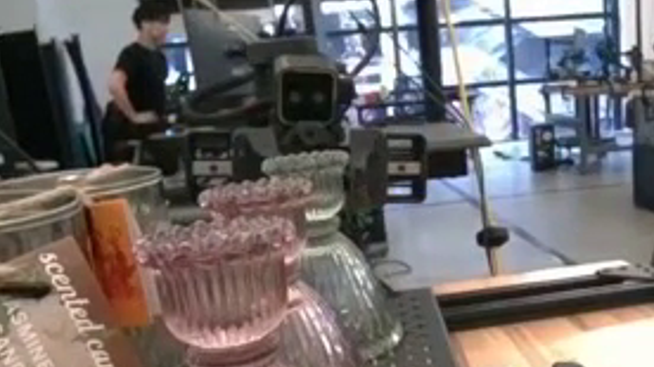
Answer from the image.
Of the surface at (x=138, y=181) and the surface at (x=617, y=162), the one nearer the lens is the surface at (x=138, y=181).
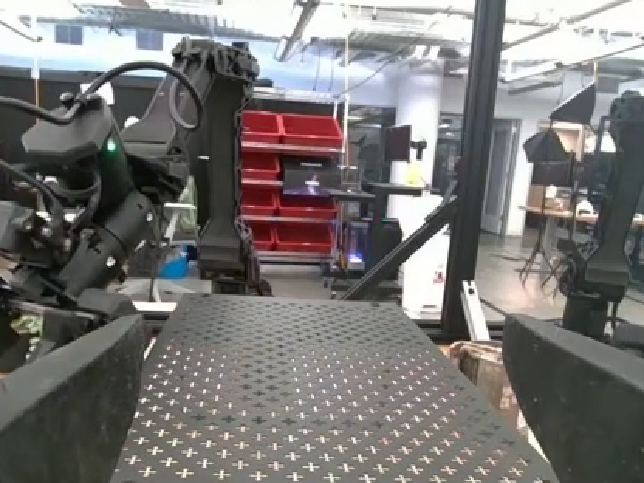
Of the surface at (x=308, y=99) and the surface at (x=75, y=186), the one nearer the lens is the surface at (x=75, y=186).
